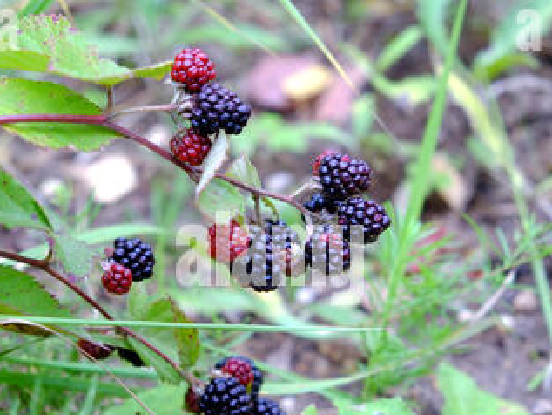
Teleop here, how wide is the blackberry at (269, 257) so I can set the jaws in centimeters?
1.6 centimetres
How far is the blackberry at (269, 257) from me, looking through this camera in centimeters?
33.3 centimetres
